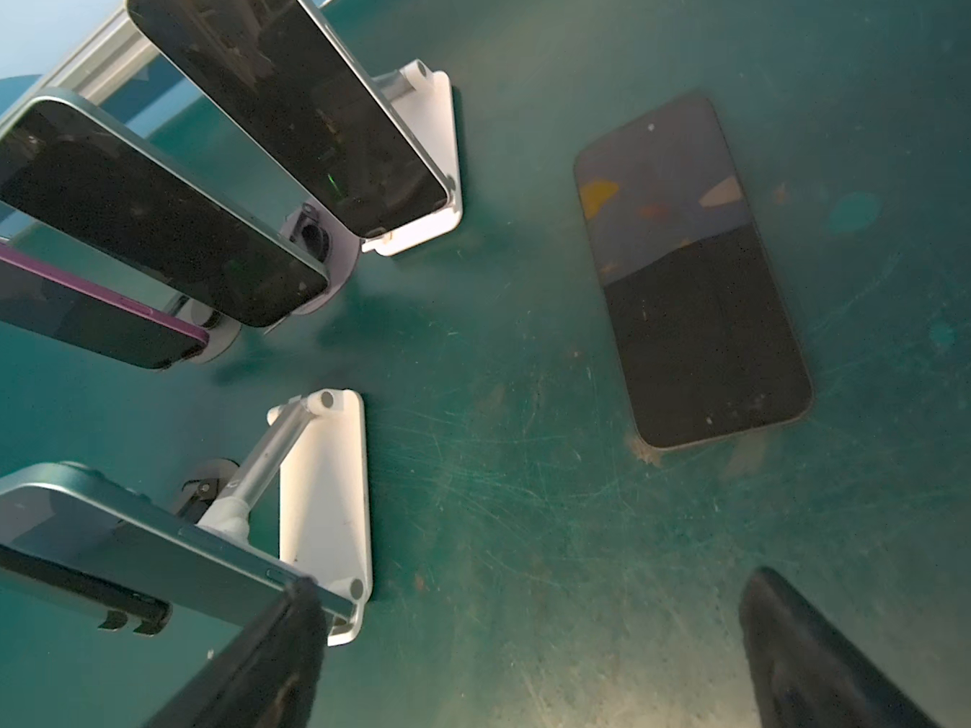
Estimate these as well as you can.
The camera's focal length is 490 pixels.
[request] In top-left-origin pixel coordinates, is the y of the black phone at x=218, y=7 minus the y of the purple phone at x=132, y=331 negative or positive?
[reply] negative
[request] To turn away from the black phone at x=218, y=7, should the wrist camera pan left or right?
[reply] right
